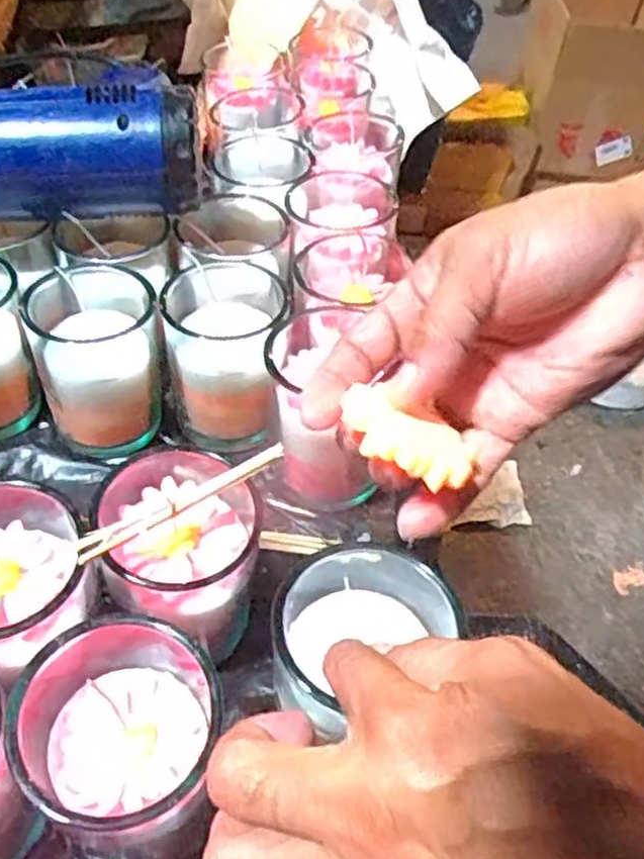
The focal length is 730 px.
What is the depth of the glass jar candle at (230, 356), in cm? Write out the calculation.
Opposite edges: (215, 262), (244, 452)
Physical size ≈ 12.0 cm
Size in pixels = sqrt((244 - 215)^2 + (452 - 262)^2) = 192 px
Distance from the camera = focal length * physical size / size in pixels = 730 * 12.0 / 192 = 45.6 cm
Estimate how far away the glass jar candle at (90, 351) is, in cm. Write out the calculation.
Opposite edges: (94, 263), (93, 459)
Physical size ≈ 11.9 cm
Size in pixels = sqrt((94 - 93)^2 + (459 - 263)^2) = 196 px
Distance from the camera = focal length * physical size / size in pixels = 730 * 11.9 / 196 = 44.3 cm
